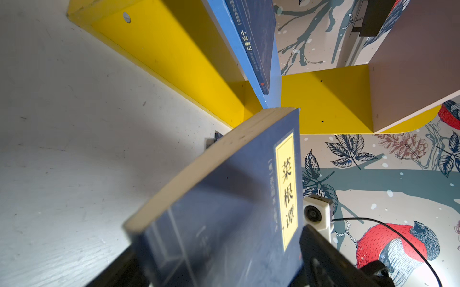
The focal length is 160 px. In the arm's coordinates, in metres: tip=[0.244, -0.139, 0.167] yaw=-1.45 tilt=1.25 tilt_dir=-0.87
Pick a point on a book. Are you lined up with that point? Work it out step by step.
Book: at (253, 13)
Spot straight below the gripper: (71, 204)
Error right in the image ≈ 0.064 m
Error up in the image ≈ 0.178 m
Image right, in the arm's axes = (cos(yaw), sin(yaw)) = (cos(-1.45), sin(-1.45)) = (0.121, -0.993)
Image up, in the arm's axes = (-sin(yaw), cos(yaw)) = (0.993, 0.121)
Move = error right · image right + error up · image up = 0.064 · (0.121, -0.993) + 0.178 · (0.993, 0.121) = (0.184, -0.042) m
Goal = tip + move = (0.244, -0.139) + (0.184, -0.042) = (0.428, -0.181) m
Length of the move = √(0.184² + (-0.042)²) = 0.189 m
Lined up (within 0.02 m)? 0.189 ≥ 0.02, so no
